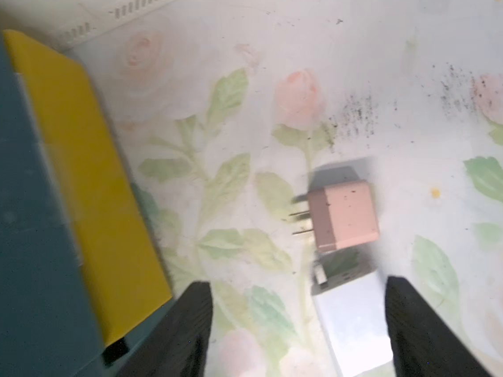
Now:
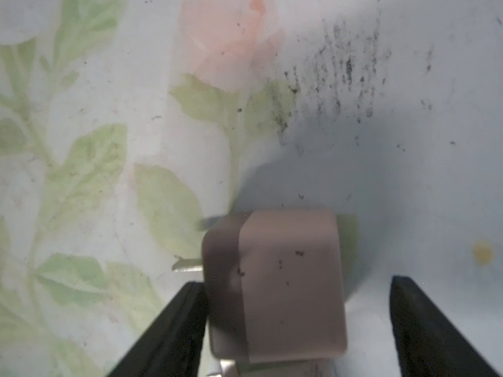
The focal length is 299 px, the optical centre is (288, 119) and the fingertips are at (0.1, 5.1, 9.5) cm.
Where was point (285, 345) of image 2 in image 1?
[351, 235]
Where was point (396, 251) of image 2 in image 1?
[395, 197]
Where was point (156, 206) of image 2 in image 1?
[268, 194]
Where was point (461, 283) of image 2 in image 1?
[428, 209]
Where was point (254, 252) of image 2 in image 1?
[333, 194]
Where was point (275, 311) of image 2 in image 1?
[345, 220]
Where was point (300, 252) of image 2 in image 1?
[353, 191]
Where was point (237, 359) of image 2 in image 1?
[331, 245]
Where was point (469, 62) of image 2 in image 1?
[413, 105]
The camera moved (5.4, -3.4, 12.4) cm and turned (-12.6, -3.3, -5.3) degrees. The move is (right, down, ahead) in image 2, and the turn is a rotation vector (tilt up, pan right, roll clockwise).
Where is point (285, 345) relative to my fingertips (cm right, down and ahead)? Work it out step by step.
In image 1: (351, 235)
Lens distortion: small
Corrected for the turn = (351, 235) rotated by (12.6, 3.3, 5.3) degrees = (357, 171)
Disparity in y = 171 − 345 = -174 px
Pixels from centre = 171 − 119 = 52 px
Depth = (focal length × move down − pixels from centre × move ahead) ÷ disparity = (299 × (-3.4) − 52 × 12.4) ÷ (-174) = (-1016.6 − 644.8) ÷ (-174) = -1661.4 ÷ (-174) = 9.5 cm
Right of the camera ≈ -0.1 cm
Down from the camera ≈ 6.8 cm
From the fingertips = (right, down, depth) − fingertips = (-0.1, 6.8, 9.5) − (0.1, 5.1, 9.5) = (-0.2, 1.7, 0.0) cm
If I closed now, would that point be between the fingertips? maybe
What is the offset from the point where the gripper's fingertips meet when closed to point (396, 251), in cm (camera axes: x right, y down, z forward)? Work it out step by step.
In image 1: (395, 197)
Lens distortion: small
Corrected for the turn = (395, 197) rotated by (12.6, 3.3, 5.3) degrees = (406, 141)
Disparity in y = 141 − 251 = -110 px
Pixels from centre = 141 − 119 = 22 px
Depth = (focal length × move down − pixels from centre × move ahead) ÷ disparity = (299 × (-3.4) − 22 × 12.4) ÷ (-110) = (-1016.6 − 272.8) ÷ (-110) = -1289.4 ÷ (-110) = 11.7 cm
Right of the camera ≈ 4.2 cm
Down from the camera ≈ 4.8 cm
From the fingertips = (right, down, depth) − fingertips = (4.2, 4.8, 11.7) − (0.1, 5.1, 9.5) = (4.1, -0.3, 2.2) cm
If I closed now, would that point be between the fingertips? no
